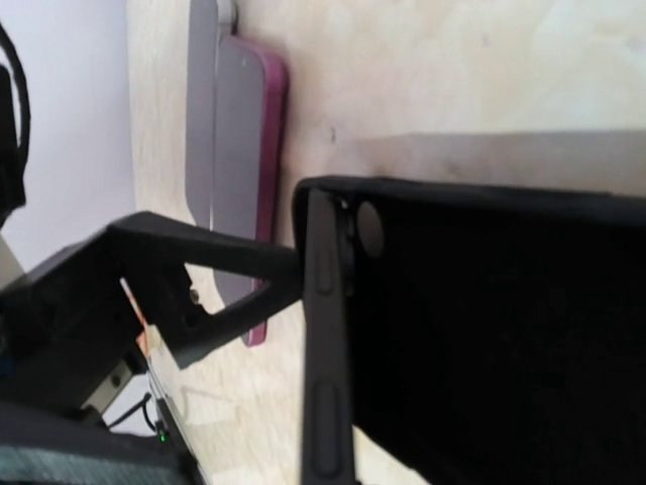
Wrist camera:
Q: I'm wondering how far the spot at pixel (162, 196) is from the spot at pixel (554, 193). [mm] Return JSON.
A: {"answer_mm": 442}
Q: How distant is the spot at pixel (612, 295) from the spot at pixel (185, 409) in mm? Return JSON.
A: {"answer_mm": 494}
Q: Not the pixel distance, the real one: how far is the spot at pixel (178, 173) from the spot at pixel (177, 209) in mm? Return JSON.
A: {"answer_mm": 33}
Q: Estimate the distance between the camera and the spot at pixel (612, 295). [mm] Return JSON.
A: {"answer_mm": 81}
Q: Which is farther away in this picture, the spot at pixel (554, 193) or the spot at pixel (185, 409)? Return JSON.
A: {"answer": "spot at pixel (185, 409)"}
